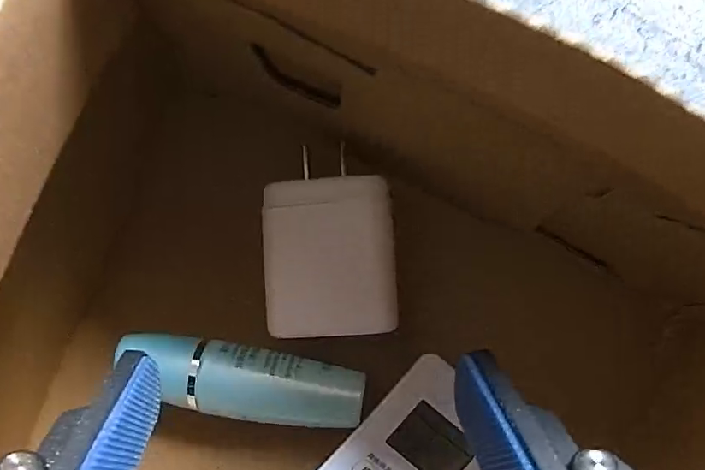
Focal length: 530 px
- Before the grasp: does the white charger block at pixel [327, 231] fit within a 0.8 inches grip aperture? (yes/no)
- no
- At what distance from the camera does the white charger block at pixel [327, 231] appear? Round it.
- 7 inches
- Could you tell me how far apart the white charger block at pixel [327, 231] and the brown cardboard box at pixel [654, 285] really are? Round it.
- 5 inches
